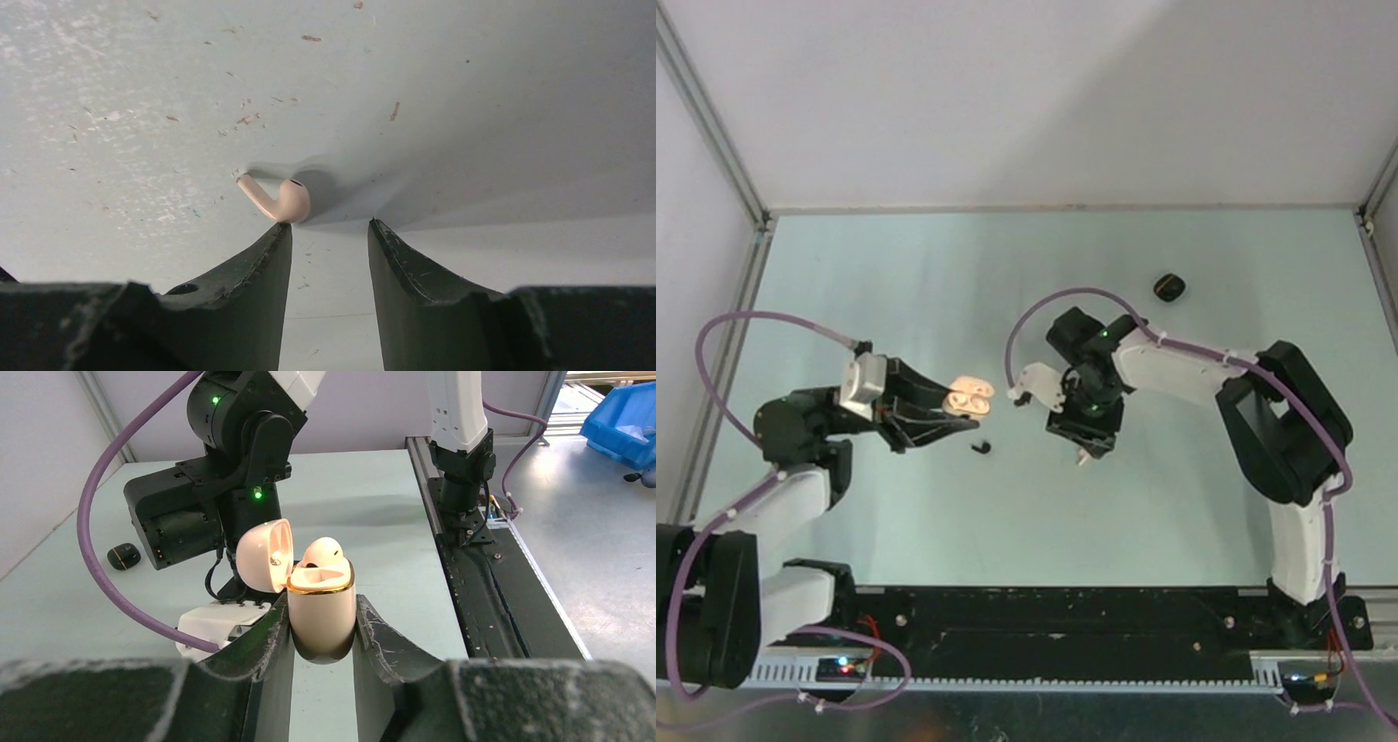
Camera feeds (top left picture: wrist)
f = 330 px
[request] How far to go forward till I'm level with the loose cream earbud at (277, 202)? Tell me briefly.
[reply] 0.5 cm in the pointing direction.
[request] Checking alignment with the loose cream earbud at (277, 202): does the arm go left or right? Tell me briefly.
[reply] Left.
